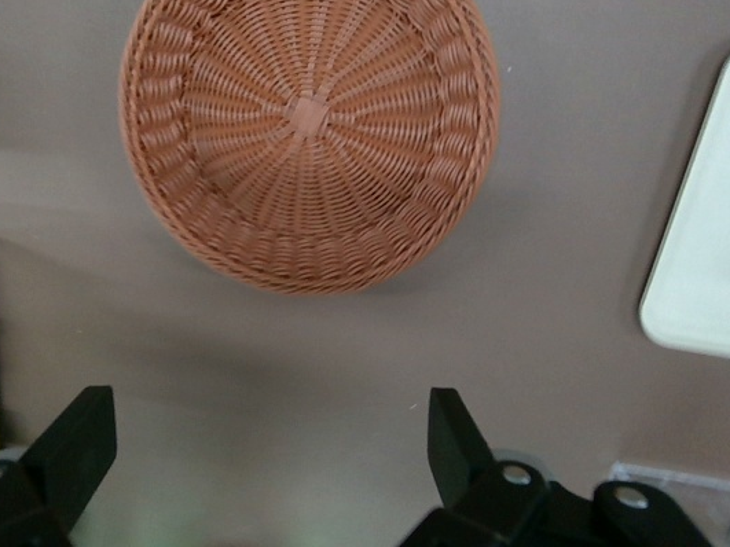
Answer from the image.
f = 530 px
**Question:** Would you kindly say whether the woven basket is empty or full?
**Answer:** It's empty.

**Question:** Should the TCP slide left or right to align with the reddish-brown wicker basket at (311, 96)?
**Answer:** Right, as far as I can tell.

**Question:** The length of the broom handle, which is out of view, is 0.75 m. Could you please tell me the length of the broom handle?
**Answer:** 0.75 m

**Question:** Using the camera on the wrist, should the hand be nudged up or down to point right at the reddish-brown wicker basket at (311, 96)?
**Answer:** Needs to go up.

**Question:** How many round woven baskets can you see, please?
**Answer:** Just one.

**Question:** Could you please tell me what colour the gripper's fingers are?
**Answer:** The gripper's fingers are black.

